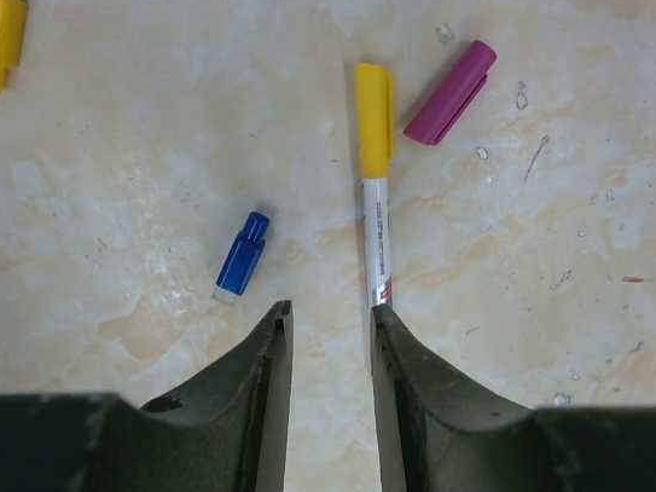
Prompt: Tell me the distance from the camera to the spot at (361, 194). Give it in meters.
Response: 0.195 m.

Prompt: Please give distance of the loose blue cap seen at (242, 256) from the capped yellow pen seen at (376, 195). Give it in meters.
Response: 0.059 m.

Prompt: the depth at the magenta cap seen at (451, 76), in meters?
Response: 0.173 m.

Prompt: Need depth of the capped yellow pen seen at (376, 195) from the camera. Give it in meters.
Response: 0.185 m.

